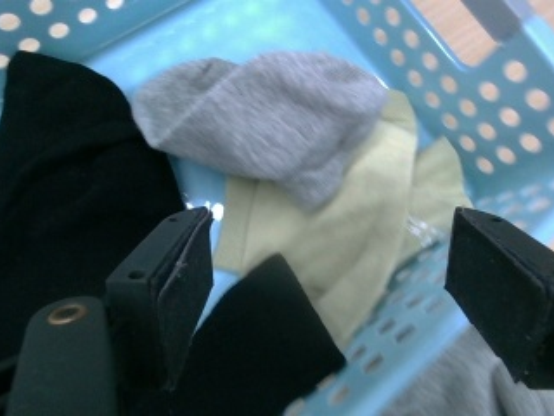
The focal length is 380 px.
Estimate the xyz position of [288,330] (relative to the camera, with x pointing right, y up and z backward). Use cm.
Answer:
(0.5, -5.3, -16.3)

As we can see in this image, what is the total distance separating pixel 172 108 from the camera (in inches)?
7.36

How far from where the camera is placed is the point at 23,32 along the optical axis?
17.3 centimetres

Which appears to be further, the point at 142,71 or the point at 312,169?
the point at 142,71

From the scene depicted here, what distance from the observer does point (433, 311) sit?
12.5 cm

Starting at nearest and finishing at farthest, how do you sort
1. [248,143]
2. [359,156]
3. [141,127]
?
1. [248,143]
2. [141,127]
3. [359,156]

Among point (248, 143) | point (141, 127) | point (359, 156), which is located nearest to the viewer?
point (248, 143)

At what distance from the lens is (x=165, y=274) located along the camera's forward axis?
7.2 centimetres

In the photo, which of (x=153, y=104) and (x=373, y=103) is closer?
(x=373, y=103)

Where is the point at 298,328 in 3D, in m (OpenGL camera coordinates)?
(0.009, -0.051, -0.159)

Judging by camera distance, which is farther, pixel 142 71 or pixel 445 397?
pixel 142 71

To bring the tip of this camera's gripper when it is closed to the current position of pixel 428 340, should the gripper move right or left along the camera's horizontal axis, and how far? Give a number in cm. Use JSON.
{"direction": "right", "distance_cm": 3.2}

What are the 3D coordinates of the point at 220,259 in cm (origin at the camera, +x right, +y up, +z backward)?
(-2.7, -2.5, -18.6)

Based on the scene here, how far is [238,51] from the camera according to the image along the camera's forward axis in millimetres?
213

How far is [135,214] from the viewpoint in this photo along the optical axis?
17.5cm

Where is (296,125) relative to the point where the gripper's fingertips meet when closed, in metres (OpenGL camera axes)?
(-0.007, 0.039, -0.033)

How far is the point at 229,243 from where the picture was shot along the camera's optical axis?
0.613 ft

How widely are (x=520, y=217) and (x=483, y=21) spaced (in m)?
0.083

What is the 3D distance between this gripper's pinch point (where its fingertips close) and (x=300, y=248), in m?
0.077

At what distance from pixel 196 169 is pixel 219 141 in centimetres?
5.6

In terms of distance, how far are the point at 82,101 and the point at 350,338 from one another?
161 millimetres

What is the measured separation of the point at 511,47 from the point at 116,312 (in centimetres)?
17.1

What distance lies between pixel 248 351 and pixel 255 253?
0.147ft

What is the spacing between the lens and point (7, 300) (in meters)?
0.162

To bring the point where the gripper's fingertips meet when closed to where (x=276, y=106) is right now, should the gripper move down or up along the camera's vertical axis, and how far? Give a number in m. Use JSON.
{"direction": "up", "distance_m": 0.046}

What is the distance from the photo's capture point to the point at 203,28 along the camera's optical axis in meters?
0.214

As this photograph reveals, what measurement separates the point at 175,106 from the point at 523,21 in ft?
0.512
